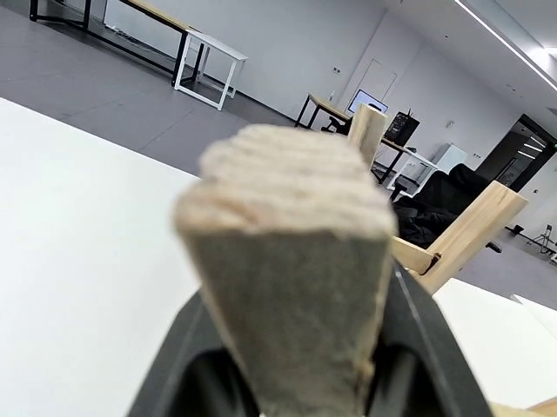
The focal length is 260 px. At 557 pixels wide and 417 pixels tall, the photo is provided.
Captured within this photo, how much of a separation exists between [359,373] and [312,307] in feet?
0.076

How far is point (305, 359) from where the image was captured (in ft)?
0.192

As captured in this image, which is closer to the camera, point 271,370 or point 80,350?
point 271,370

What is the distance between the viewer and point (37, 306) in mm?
219

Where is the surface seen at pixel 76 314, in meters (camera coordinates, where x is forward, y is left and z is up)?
(0.229, 0.186, -0.080)

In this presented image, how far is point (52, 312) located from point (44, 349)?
33 mm

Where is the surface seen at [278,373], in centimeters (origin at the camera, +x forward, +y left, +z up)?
(6.0, 0.2, -3.5)

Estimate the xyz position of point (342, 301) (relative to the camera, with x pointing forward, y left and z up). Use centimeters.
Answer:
(5.3, -1.1, -1.6)

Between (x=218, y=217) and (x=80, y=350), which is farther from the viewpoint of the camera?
(x=80, y=350)

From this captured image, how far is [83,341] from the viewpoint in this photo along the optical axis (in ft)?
0.705

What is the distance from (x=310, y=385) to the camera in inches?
2.44

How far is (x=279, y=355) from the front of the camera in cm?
5.8

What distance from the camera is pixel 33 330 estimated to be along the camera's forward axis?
0.205 meters

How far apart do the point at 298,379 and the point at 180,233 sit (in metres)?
0.043

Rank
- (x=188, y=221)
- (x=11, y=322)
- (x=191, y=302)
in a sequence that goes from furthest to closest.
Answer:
(x=11, y=322) → (x=191, y=302) → (x=188, y=221)

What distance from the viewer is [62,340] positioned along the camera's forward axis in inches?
8.25

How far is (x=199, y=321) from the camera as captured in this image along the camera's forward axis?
6.2 cm

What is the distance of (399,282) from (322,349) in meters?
0.026

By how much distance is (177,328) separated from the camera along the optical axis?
0.062 metres

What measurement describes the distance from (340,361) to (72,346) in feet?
0.814

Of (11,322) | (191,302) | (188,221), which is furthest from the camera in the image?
(11,322)

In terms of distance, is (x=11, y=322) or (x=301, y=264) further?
(x=11, y=322)

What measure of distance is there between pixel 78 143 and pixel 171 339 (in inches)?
19.14
